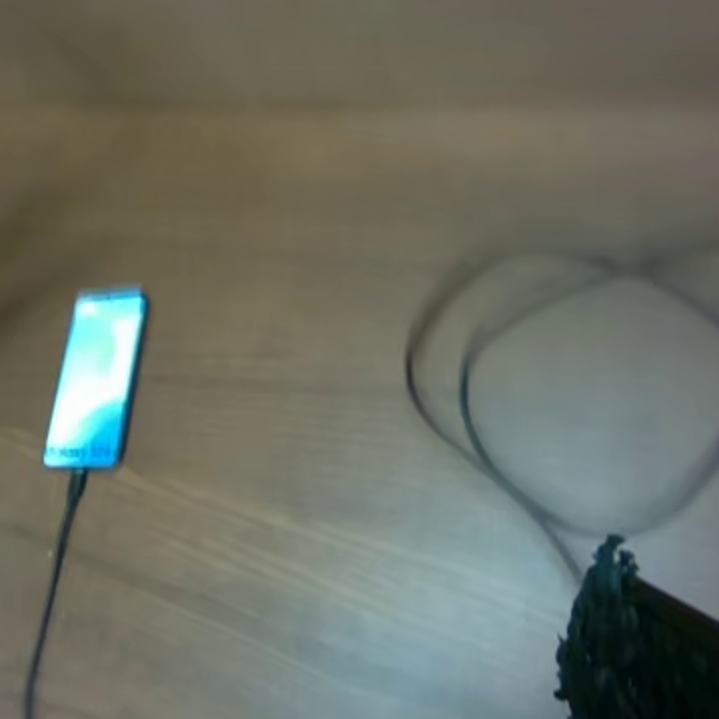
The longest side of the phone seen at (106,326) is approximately 16.5 centimetres.
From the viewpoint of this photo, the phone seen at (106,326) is 58.1 centimetres away.
